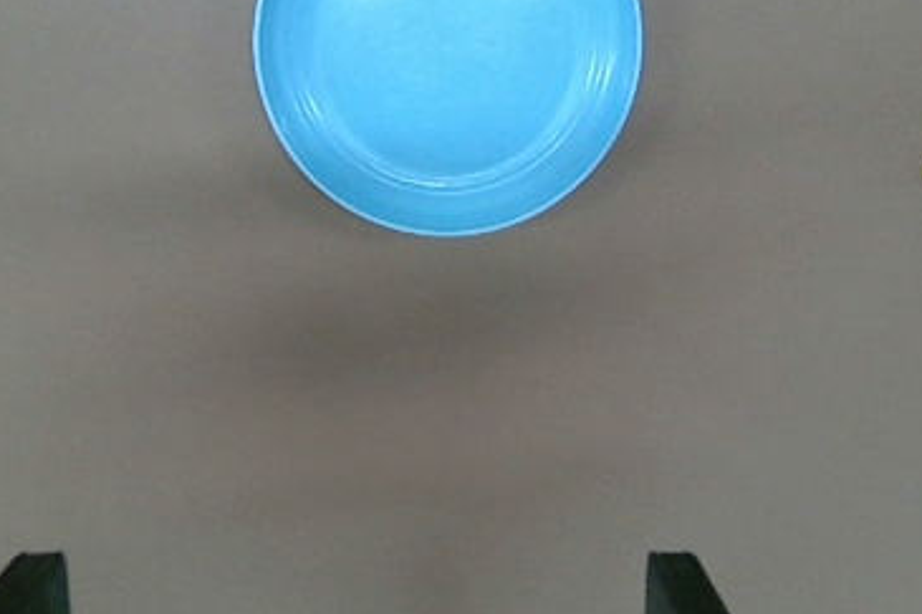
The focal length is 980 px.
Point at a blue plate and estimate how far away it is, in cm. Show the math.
Position in the image: (450, 34)
Edges: (253, 40), (640, 40)
Size in the image = 640 - 253 = 387 px
Physical size ~ 19.7 cm
Distance = focal length * physical size / size in the image = 980 * 19.7 / 387 = 49.9 cm
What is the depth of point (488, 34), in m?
0.52
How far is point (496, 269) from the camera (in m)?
0.55
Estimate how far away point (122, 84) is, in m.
0.52
